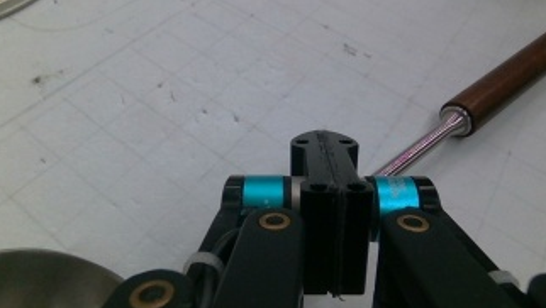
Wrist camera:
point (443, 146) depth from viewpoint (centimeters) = 15.8
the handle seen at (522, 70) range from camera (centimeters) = 17.2
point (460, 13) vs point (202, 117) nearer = point (202, 117)
